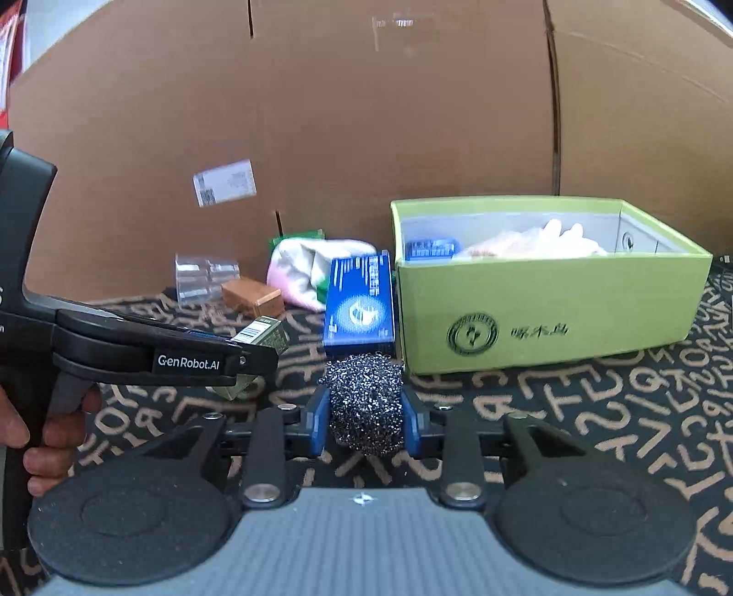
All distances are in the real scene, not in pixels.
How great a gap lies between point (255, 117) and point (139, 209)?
20.0cm

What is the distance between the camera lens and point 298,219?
1.237ft

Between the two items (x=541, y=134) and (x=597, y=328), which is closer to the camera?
(x=597, y=328)

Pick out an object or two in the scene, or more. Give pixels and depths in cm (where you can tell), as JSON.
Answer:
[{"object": "black patterned cloth", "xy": [573, 412], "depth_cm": 18.4}, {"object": "pale glove", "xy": [305, 269], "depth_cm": 34.4}, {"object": "green carton", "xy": [549, 316], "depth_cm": 20.8}, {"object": "tipped clear cup", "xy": [204, 278]}, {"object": "copper box", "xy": [251, 295], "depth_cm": 33.3}, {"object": "blue box", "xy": [358, 303], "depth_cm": 28.3}]

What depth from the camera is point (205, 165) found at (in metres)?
0.344

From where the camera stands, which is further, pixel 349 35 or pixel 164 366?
pixel 349 35

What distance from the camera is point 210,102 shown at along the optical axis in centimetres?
30.5

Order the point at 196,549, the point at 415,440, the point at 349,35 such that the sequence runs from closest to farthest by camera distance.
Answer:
1. the point at 196,549
2. the point at 415,440
3. the point at 349,35

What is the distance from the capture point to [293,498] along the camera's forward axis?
0.187ft

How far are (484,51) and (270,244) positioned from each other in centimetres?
32.1

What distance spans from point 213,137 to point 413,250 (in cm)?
25.9

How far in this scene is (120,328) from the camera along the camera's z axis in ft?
0.297

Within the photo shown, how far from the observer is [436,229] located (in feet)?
1.109

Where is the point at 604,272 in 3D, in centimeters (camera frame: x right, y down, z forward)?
(16.2, -2.6, 18.8)

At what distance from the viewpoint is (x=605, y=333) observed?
21.3 centimetres

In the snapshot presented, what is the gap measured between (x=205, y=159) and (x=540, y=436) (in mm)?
407

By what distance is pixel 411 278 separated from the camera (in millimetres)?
201

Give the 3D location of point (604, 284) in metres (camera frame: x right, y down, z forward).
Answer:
(0.165, -0.018, 0.193)
